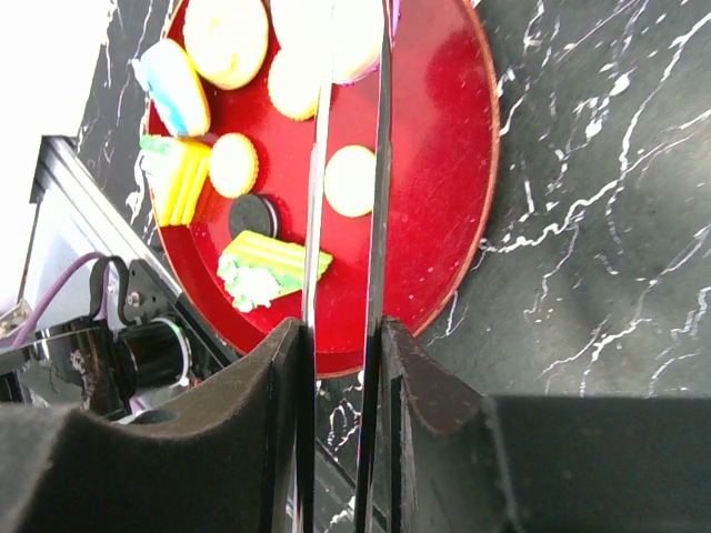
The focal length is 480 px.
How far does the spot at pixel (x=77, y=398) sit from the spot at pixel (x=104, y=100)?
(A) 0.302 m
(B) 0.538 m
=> A
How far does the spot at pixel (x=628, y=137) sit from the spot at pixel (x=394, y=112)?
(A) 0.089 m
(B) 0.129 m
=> B
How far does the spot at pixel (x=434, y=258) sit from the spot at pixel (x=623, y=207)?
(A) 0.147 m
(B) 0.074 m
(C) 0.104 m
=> C
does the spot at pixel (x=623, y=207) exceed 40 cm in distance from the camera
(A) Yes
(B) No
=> B
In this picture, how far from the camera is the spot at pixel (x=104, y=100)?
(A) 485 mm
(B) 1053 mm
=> A
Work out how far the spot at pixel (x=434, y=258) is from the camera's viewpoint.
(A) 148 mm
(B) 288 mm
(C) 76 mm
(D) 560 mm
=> B
